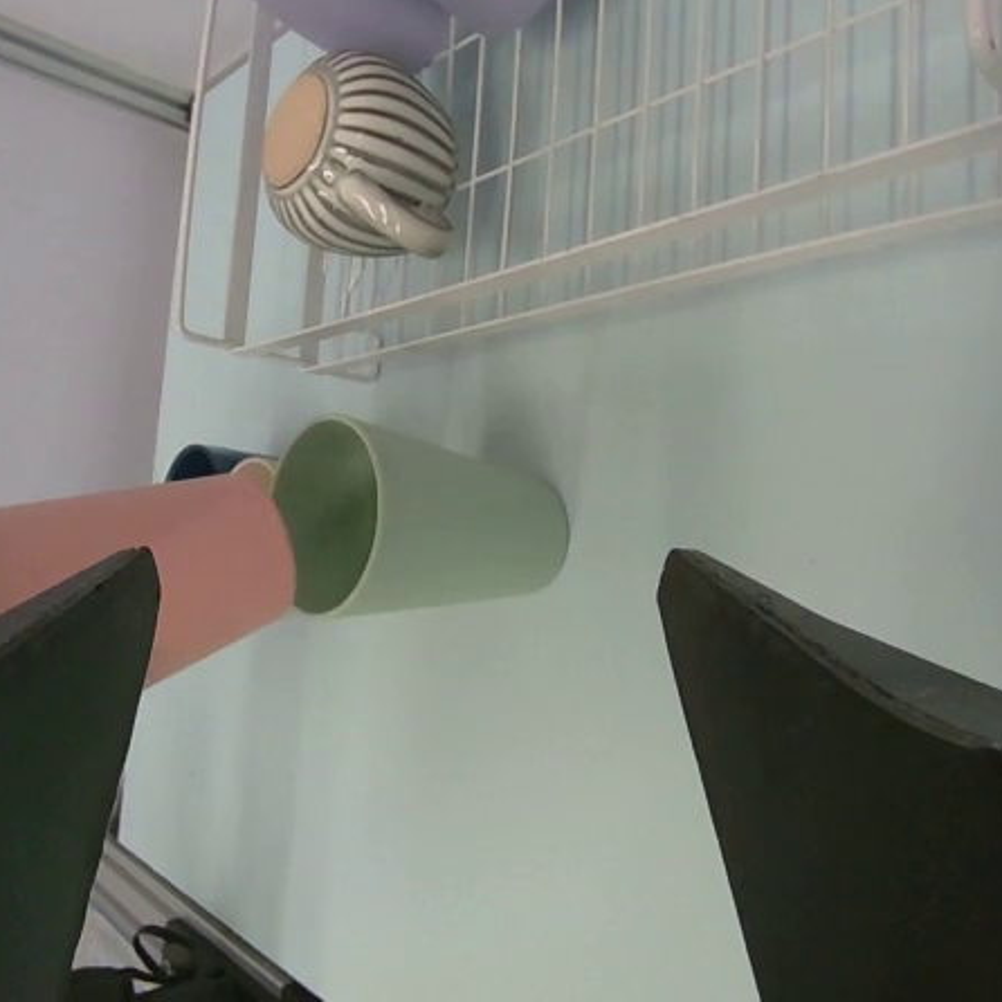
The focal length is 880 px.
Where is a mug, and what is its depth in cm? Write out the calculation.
Position in the image: (362, 153)
Edge pixels: (360, 52), (360, 254)
Apparent size = 254 - 52 = 202 px
True size ~ 9.7 cm
Distance from the camera = focal length * true size / apparent size = 880 * 9.7 / 202 = 42.3 cm
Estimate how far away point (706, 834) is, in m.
0.354
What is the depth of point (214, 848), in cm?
66.4
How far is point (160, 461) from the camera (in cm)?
81.0
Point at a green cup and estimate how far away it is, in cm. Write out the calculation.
Position in the image: (401, 524)
Edge pixels: (421, 441), (421, 605)
Apparent size = 605 - 441 = 164 px
True size ~ 7.0 cm
Distance from the camera = focal length * true size / apparent size = 880 * 7.0 / 164 = 37.6 cm
